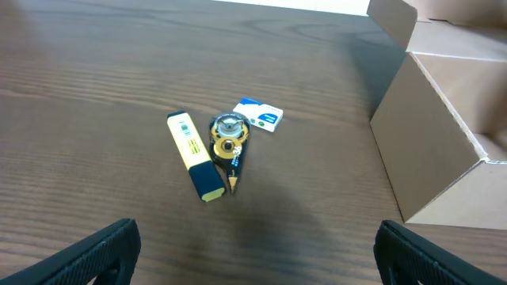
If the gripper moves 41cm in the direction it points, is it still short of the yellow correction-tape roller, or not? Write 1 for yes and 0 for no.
0
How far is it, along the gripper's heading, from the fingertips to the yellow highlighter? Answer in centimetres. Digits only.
15.1
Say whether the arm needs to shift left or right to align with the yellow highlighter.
left
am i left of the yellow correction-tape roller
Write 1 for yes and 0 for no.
0
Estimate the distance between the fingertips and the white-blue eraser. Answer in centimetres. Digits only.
21.6
